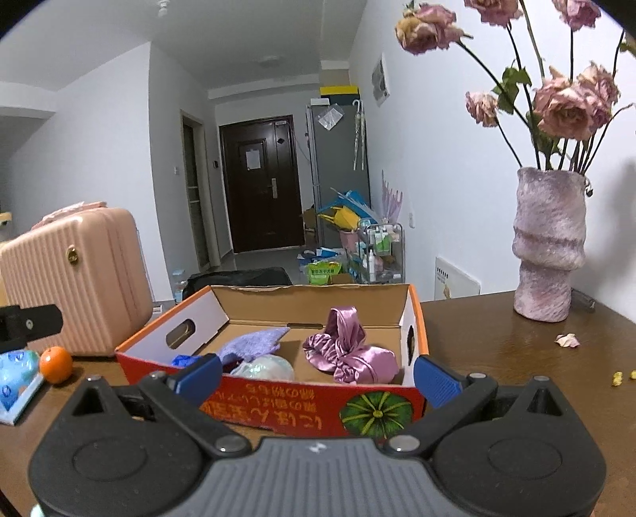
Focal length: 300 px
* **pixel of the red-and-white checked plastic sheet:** Not in the image.
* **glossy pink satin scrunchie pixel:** (349, 352)
